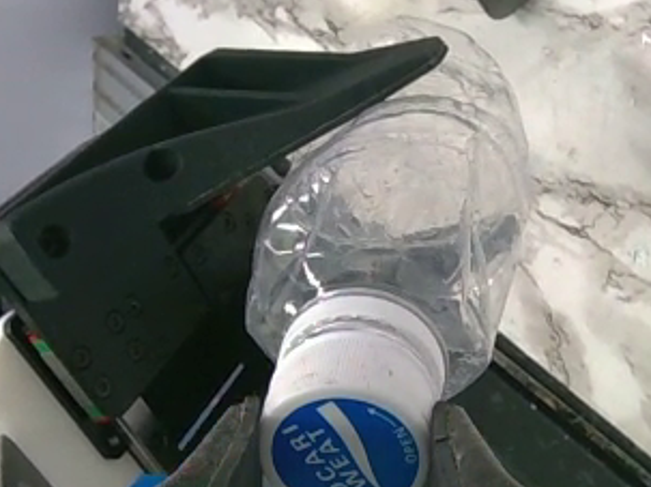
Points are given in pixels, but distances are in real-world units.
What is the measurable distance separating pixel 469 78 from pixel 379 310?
0.343ft

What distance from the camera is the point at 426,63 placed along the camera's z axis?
0.747ft

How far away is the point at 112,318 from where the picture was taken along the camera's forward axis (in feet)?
0.747

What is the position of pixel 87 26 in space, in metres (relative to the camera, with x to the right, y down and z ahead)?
(-0.207, -0.188, 0.768)

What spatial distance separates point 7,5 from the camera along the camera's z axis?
2.351ft

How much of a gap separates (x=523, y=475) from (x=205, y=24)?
39.3cm

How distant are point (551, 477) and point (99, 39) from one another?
559mm

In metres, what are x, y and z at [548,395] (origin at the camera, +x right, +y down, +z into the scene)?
(0.120, 0.082, 0.440)

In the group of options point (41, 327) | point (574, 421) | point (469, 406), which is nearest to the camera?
point (41, 327)

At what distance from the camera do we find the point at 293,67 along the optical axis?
25.0cm

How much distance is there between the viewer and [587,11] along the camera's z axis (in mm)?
373

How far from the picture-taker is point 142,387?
0.762ft

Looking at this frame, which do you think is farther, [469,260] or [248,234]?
[248,234]

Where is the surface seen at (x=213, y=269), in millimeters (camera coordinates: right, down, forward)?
(-33, 8, 258)

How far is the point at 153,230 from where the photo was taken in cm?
24.4

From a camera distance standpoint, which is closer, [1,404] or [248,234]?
[1,404]

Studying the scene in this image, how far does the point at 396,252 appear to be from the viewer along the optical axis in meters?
0.168

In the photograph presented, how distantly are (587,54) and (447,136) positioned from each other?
0.210m

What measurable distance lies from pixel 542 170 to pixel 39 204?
27.2 cm

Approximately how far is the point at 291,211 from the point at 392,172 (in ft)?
0.074

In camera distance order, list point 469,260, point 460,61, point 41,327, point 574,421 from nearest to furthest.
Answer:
point 469,260 < point 41,327 < point 460,61 < point 574,421

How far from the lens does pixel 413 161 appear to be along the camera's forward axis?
183mm
